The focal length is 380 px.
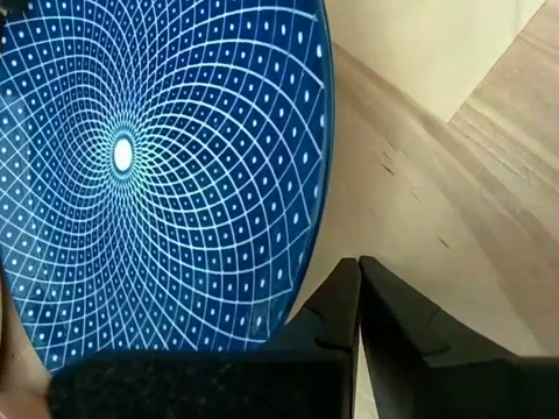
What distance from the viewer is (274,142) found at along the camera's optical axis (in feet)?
0.377

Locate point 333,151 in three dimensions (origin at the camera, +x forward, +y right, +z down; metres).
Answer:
(0.105, 0.015, -0.016)

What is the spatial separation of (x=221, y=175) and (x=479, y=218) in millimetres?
82

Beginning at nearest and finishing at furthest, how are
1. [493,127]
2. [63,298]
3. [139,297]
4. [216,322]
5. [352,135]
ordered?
[493,127], [352,135], [216,322], [139,297], [63,298]

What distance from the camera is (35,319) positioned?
19.1 centimetres

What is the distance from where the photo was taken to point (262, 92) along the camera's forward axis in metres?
0.117

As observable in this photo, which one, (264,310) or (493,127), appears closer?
(493,127)

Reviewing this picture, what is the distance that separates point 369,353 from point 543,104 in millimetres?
67

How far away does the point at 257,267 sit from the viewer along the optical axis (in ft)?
0.395

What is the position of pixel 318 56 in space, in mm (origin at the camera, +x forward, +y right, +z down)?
(102, 11, -42)

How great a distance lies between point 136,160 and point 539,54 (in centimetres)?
14.3

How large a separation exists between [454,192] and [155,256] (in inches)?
4.53

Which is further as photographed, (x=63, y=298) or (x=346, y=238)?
(x=63, y=298)

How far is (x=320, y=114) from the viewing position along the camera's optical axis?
4.04 inches

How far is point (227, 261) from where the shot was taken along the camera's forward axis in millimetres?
130

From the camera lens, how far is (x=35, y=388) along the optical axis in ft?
0.769

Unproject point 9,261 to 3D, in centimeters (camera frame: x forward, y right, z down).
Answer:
(20.3, -13.7, 2.6)

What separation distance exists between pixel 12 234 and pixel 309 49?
0.603 ft

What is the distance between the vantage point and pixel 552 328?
0.075m

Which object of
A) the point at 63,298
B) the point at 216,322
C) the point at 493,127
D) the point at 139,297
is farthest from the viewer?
the point at 63,298

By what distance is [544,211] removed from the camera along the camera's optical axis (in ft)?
0.248

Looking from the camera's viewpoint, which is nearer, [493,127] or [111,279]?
[493,127]
